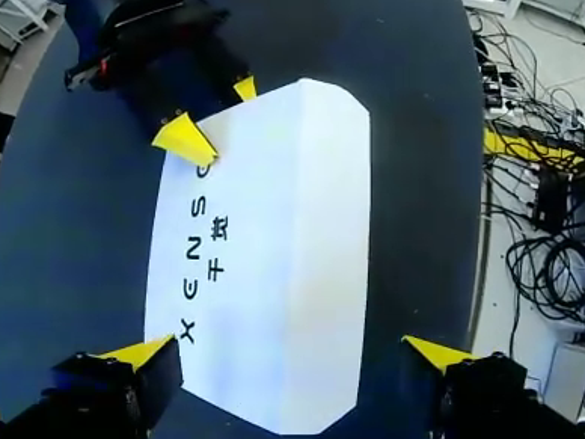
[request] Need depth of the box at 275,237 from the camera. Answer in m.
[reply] It's 0.16 metres away.
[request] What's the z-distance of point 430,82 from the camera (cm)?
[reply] About 26 centimetres.
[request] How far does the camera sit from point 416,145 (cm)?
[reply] It's roughly 25 centimetres from the lens.
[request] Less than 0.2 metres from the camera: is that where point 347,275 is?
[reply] yep
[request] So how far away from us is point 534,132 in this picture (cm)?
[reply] Roughly 91 centimetres from the viewpoint.
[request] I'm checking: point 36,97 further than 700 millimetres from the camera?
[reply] nope
